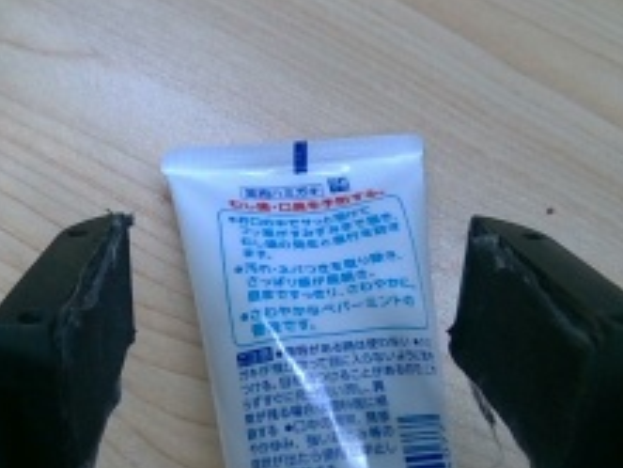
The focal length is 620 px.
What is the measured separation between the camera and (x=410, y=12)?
169 mm

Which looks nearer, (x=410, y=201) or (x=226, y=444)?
(x=226, y=444)

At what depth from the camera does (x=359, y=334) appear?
12.0cm

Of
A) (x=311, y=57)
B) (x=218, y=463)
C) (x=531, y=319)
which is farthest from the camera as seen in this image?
(x=311, y=57)

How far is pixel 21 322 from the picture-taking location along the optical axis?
0.216ft

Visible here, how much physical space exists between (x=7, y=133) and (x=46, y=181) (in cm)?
1.6

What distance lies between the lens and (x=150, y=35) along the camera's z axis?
0.514 feet

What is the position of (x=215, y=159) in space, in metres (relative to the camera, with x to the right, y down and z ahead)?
(-0.022, -0.017, 0.140)

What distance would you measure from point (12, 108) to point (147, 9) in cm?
4.4

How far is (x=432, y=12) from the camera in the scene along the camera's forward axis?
0.559 feet

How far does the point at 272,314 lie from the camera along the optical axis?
0.394 feet

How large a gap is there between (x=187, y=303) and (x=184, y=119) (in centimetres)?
4.6

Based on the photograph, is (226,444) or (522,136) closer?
(226,444)

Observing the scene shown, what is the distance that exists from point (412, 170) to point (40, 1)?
0.346 feet

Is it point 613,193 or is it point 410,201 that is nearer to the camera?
point 410,201

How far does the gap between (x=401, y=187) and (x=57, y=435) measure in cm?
9.6

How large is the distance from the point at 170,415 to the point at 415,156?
8.2 cm

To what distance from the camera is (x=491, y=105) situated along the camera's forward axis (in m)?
0.166

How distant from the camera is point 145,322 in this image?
0.455 ft

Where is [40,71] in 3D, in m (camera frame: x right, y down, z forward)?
(-0.069, -0.041, 0.150)

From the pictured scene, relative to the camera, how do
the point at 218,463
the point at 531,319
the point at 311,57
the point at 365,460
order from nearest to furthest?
the point at 531,319, the point at 365,460, the point at 218,463, the point at 311,57

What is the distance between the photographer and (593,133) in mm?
168

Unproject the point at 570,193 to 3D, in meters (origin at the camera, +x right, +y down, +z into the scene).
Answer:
(0.065, -0.010, 0.163)
